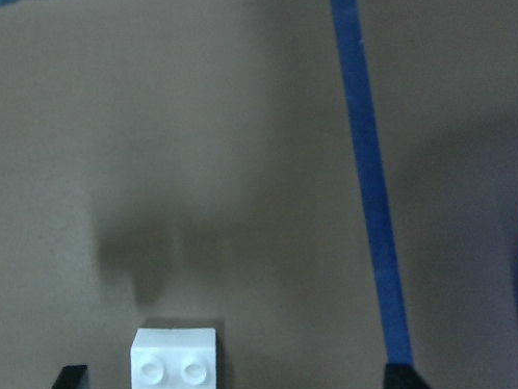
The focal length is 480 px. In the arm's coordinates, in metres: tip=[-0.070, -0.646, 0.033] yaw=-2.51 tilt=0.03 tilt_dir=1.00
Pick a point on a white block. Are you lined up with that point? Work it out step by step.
White block: pixel (174, 361)
Where the gripper would land: (235, 333)
Gap right in the picture ≈ -0.023 m
Gap up in the picture ≈ -0.003 m
Picture right, in the arm's axes = (cos(yaw), sin(yaw)) = (cos(-2.51), sin(-2.51)) = (-0.807, -0.590)
Picture up, in the arm's axes = (-sin(yaw), cos(yaw)) = (0.590, -0.807)
Move = gap right × picture right + gap up × picture up = -0.023 × (-0.807, -0.590) + (-0.003) × (0.590, -0.807) = (0.017, 0.016) m
New position = tip + move = (-0.070, -0.646) + (0.017, 0.016) = (-0.053, -0.630) m
Length of the move = √(0.017² + 0.016²) = 0.023 m
Lined up (within 0.02 m)? 0.023 ≥ 0.02, so no
